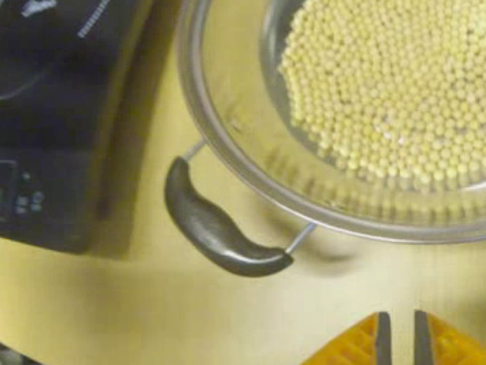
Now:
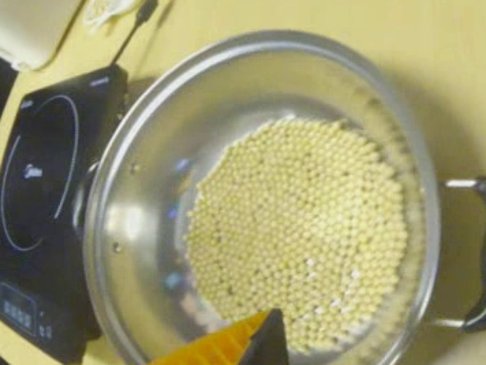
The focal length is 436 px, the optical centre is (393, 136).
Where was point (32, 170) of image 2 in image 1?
[36, 4]
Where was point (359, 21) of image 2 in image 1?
out of view
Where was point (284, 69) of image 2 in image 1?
out of view
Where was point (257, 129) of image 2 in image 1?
out of view
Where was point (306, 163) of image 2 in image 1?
out of view
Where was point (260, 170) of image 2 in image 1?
out of view
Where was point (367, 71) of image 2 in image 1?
out of view
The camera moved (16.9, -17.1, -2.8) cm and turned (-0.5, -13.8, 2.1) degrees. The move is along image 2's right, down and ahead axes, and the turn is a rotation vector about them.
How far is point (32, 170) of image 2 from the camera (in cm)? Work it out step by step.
In image 1: (36, 4)
Lens distortion: too large to triangulate
Depth by eye ≈ 38.5 cm
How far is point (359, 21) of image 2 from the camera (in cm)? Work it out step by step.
In image 1: out of view, so can't triangulate
Depth by eye ≈ 35.8 cm
